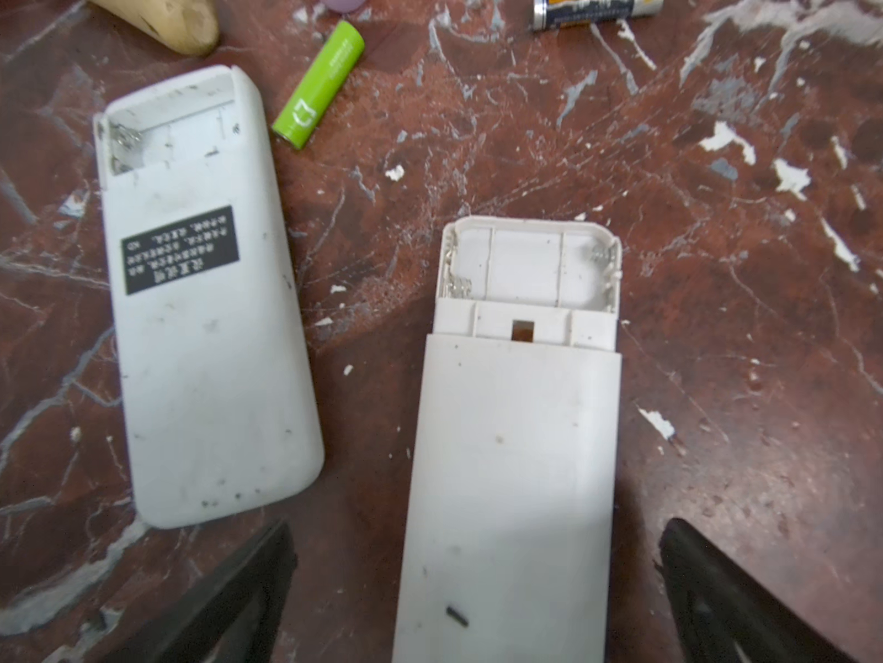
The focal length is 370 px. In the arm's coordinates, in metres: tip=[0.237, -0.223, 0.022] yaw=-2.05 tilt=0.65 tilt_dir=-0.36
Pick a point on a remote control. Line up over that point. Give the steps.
Remote control: pixel (510, 448)
Going straight down, the gripper lands at: (473, 545)
Error right in the image ≈ 0.010 m
Error up in the image ≈ 0.022 m
Image right, in the arm's axes = (cos(yaw), sin(yaw)) = (cos(-2.05), sin(-2.05)) = (-0.461, -0.887)
Image up, in the arm's axes = (-sin(yaw), cos(yaw)) = (0.887, -0.461)
Move = error right × image right + error up × image up = 0.010 × (-0.461, -0.887) + 0.022 × (0.887, -0.461) = (0.015, -0.019) m
New position = tip + move = (0.237, -0.223) + (0.015, -0.019) = (0.252, -0.242) m
Length of the move = √(0.015² + (-0.019)²) = 0.024 m
Lined up to begin with (within 0.02 m)? 0.024 ≥ 0.02, so no
